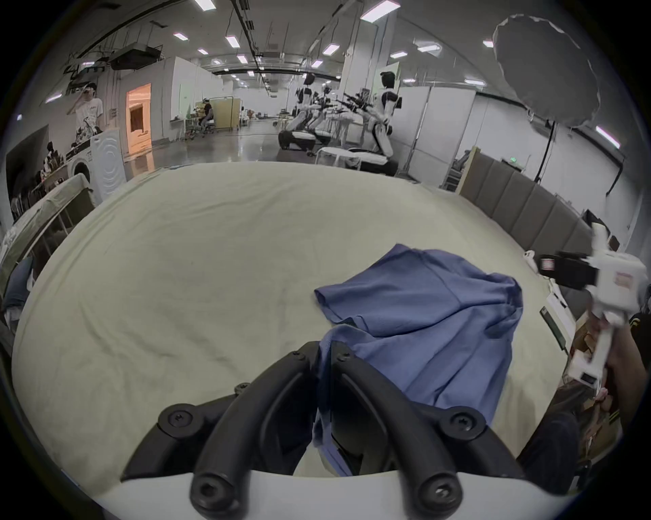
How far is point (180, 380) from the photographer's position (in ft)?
0.470

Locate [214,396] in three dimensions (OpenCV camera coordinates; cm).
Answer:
(-11.6, 14.0, 14.5)

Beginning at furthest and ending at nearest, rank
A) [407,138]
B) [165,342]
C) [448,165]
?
[407,138] → [448,165] → [165,342]

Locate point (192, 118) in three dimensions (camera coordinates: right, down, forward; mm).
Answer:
(-4440, -4757, 4210)

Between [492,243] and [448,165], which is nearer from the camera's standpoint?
[492,243]

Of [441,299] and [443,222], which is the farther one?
[443,222]

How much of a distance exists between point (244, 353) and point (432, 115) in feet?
12.194

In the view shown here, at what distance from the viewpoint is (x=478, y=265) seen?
1.400 feet

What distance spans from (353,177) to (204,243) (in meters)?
0.675

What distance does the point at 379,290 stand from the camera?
0.271m

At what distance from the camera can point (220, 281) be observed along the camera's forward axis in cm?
25.7

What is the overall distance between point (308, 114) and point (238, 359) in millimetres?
4044

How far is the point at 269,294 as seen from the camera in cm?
26.0

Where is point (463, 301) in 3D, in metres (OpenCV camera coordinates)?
(0.193, 0.058, 0.223)

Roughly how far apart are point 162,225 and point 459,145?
10.657 ft

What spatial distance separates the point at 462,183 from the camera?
105.6 centimetres

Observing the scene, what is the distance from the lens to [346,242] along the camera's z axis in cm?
38.7

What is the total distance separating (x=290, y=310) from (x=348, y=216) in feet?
1.009

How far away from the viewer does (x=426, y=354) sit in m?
0.170

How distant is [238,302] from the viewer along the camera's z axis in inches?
9.42

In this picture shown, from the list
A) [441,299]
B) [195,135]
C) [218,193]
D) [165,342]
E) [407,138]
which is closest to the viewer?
[165,342]

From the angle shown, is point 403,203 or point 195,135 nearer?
point 403,203

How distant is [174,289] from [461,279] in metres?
0.464
